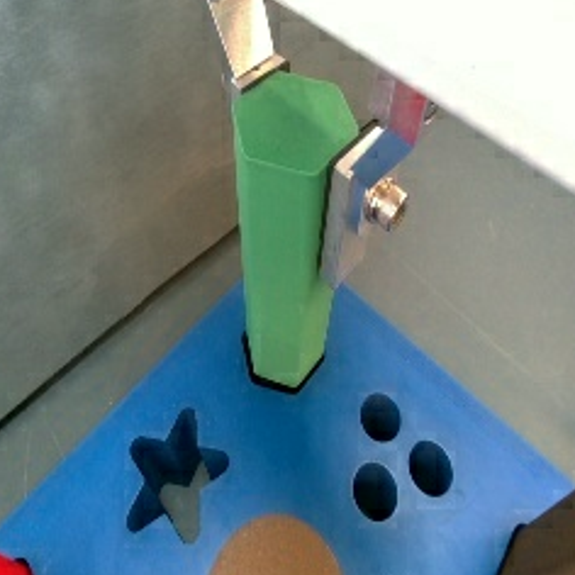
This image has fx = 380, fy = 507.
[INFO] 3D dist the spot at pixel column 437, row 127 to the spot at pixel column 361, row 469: 11.6 inches
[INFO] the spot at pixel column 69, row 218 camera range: 9.6 inches
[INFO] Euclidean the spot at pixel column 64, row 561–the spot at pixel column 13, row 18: 9.1 inches
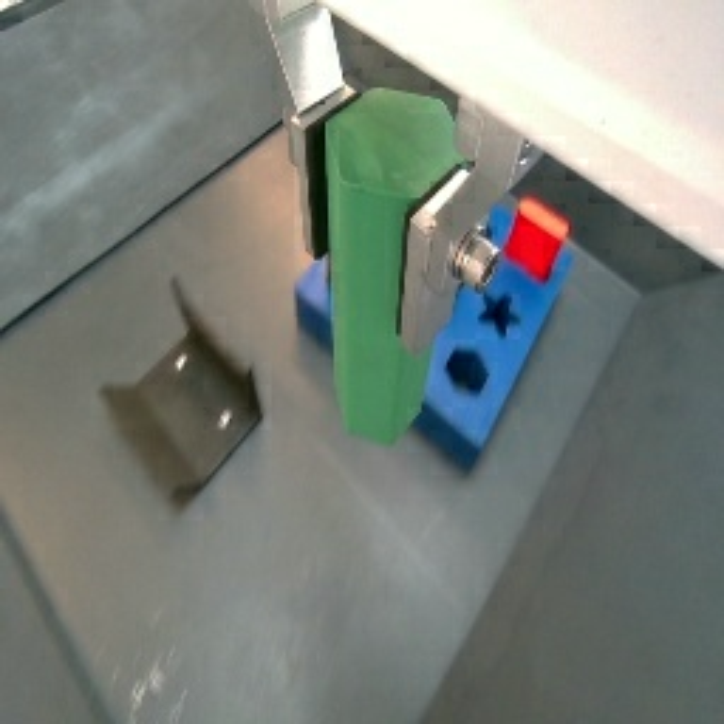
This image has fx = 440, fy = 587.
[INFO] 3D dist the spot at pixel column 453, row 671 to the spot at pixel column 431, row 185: 13.6 inches
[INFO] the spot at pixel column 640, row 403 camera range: 17.0 inches
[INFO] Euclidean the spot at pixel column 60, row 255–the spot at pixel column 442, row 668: 21.0 inches
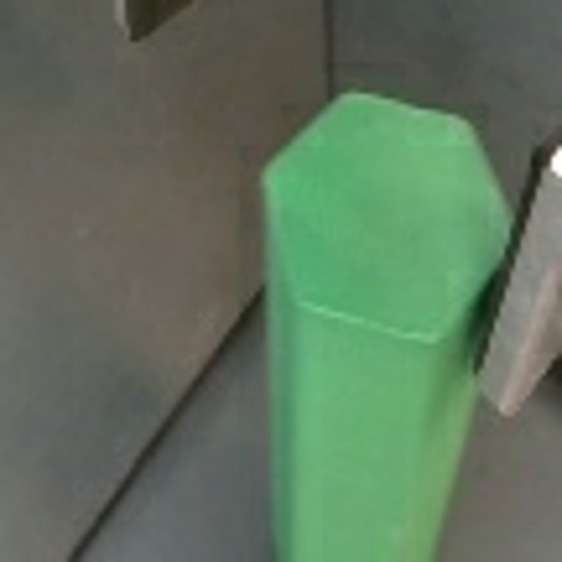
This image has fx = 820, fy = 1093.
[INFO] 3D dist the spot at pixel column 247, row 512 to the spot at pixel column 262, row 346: 1.6 inches
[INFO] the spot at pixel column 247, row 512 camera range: 8.5 inches
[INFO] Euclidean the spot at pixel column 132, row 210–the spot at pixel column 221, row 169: 1.2 inches
